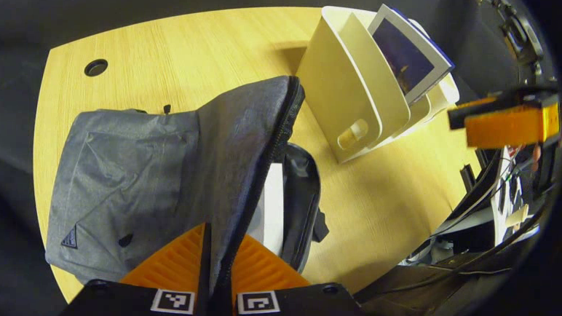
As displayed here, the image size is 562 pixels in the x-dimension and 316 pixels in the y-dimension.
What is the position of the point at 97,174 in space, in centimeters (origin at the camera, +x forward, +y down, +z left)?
(24.6, 3.4, 25.0)

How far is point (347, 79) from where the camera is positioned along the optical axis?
0.316 meters

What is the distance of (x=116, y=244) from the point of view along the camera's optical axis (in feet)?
0.747

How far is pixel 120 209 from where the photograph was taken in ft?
0.807

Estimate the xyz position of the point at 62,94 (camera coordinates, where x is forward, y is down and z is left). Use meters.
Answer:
(0.278, -0.134, 0.414)

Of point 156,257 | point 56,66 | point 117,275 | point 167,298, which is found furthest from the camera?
point 56,66

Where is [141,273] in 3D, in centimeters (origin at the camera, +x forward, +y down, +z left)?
(7.8, 6.2, 5.6)

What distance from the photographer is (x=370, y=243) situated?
1.246 feet

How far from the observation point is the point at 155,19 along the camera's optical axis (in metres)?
0.392

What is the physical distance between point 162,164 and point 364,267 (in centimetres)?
39.9

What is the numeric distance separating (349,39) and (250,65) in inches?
8.30

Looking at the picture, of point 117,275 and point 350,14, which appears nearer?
point 117,275

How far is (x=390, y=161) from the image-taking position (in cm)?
45.6

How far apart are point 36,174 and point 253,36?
561 mm

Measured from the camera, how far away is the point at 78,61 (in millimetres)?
308

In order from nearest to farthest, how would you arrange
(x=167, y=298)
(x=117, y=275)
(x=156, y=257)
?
(x=167, y=298), (x=156, y=257), (x=117, y=275)

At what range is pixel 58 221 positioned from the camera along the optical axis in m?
0.197

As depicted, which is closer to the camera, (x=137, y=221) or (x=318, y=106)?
(x=137, y=221)

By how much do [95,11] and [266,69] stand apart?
0.410m

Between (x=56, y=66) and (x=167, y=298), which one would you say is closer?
(x=167, y=298)

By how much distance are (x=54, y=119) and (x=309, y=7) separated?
0.760 metres

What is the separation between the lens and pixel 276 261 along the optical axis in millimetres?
110

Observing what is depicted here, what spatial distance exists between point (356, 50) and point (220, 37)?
0.296m
